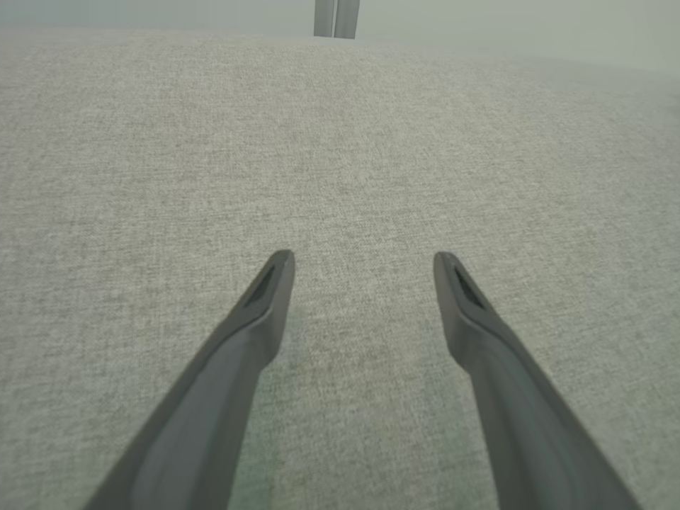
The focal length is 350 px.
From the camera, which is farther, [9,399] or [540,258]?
[540,258]

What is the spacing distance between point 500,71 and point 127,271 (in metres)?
0.327

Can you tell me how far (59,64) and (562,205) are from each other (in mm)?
313

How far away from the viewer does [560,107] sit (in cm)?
26.0

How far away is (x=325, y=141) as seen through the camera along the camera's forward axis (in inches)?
7.29

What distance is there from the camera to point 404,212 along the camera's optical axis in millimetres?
158

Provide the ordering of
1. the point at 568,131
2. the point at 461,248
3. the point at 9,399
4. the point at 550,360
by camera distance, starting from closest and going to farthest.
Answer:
1. the point at 9,399
2. the point at 550,360
3. the point at 461,248
4. the point at 568,131

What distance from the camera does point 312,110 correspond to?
20.5cm

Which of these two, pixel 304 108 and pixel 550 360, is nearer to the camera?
pixel 550 360

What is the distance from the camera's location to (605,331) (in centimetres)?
13.4

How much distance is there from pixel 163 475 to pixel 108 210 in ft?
0.391

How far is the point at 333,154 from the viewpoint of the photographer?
17.8 centimetres

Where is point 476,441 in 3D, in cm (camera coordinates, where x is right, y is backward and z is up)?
(4.2, -10.6, -5.8)

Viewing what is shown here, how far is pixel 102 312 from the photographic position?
115 millimetres

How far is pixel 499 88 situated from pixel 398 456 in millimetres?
280

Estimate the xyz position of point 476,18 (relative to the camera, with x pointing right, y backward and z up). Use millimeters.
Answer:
(262, -629, 454)

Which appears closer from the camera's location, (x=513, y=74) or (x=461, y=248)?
(x=461, y=248)

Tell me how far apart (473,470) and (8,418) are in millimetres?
132

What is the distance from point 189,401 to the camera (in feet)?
0.211

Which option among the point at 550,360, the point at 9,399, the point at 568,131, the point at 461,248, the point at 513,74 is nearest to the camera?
the point at 9,399

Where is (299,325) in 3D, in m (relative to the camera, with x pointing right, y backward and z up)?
(-0.014, -0.120, -0.024)

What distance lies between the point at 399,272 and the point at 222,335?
0.079m

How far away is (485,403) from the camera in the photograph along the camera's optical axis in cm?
6.9
